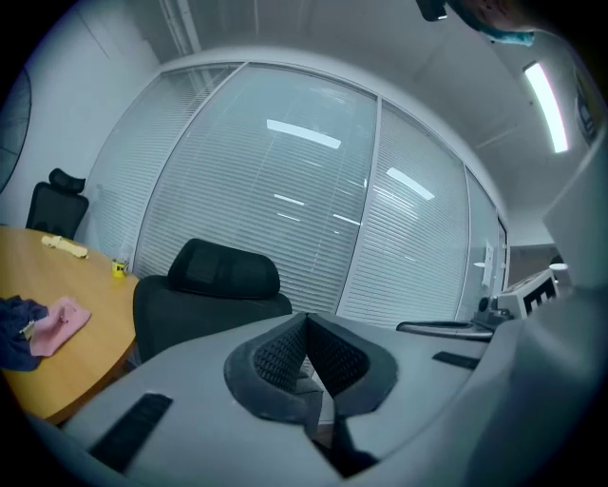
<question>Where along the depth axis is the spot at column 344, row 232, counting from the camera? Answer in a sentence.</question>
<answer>The image puts the spot at column 344, row 232 at a depth of 674 mm.</answer>
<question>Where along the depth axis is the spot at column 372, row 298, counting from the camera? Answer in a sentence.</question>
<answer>The image puts the spot at column 372, row 298 at a depth of 662 mm.</answer>
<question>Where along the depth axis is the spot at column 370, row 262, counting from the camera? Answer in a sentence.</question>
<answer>The image puts the spot at column 370, row 262 at a depth of 668 mm.</answer>
